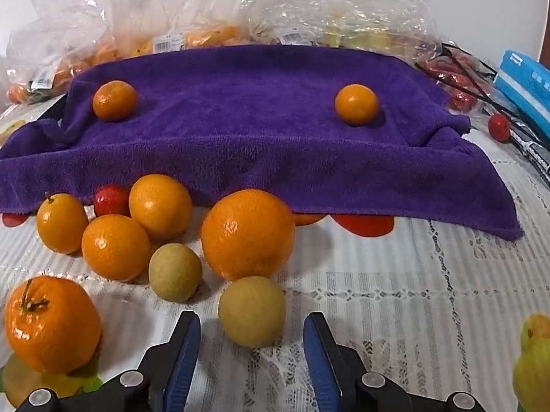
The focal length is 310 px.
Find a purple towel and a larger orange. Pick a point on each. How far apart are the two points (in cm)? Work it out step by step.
Purple towel: pixel (223, 121), depth ≈ 23.4 cm
Larger orange: pixel (248, 231), depth ≈ 12.0 cm
Offset across the image ≈ 9.3 cm
Depth offset = 23.4 - 12.0 = 11.4 cm
Distance = sqrt(offset across the image^2 + depth offset^2) = sqrt(9.3^2 + 11.4^2) = 14.7 cm
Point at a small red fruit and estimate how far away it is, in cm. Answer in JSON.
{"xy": [111, 199], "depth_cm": 16.0}
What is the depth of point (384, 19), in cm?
23.9
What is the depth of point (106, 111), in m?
0.24
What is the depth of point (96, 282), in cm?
14.7
